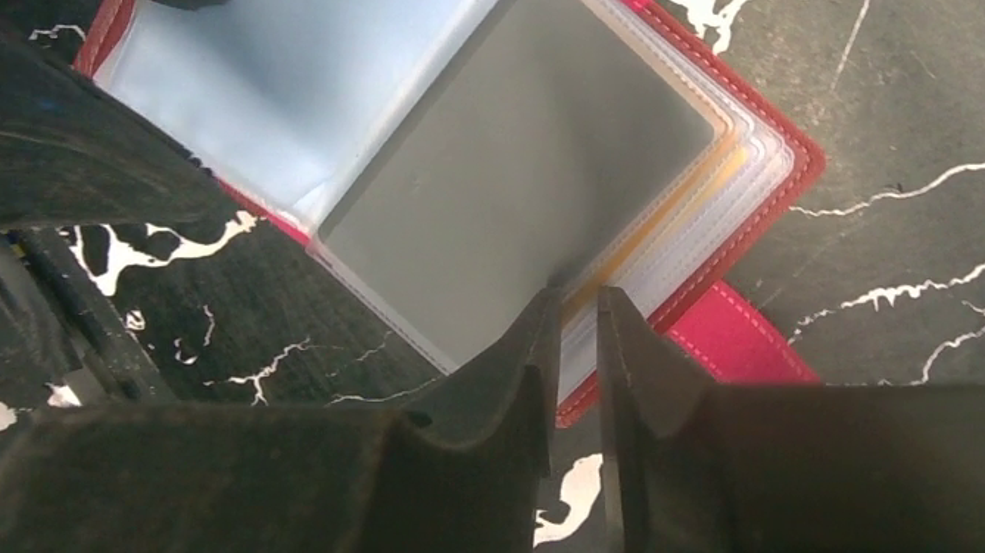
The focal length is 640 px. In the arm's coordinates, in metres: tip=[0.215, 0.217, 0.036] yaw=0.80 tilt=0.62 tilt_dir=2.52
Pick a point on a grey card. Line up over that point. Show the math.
Grey card: at (551, 134)
Spot straight below the gripper: (586, 266)
Error right in the image ≈ -0.007 m
Error up in the image ≈ 0.037 m
Image right, in the arm's axes = (cos(yaw), sin(yaw)) = (cos(0.80), sin(0.80)) = (0.697, 0.717)
Image up, in the arm's axes = (-sin(yaw), cos(yaw)) = (-0.717, 0.697)
Move = error right * image right + error up * image up = -0.007 * (0.697, 0.717) + 0.037 * (-0.717, 0.697) = (-0.031, 0.021) m
Goal = tip + move = (0.215, 0.217) + (-0.031, 0.021) = (0.184, 0.238) m
Distance to move = sqrt((-0.031)^2 + 0.021^2) = 0.037 m
Lined up already (within 0.02 m)? 0.037 >= 0.02, so no
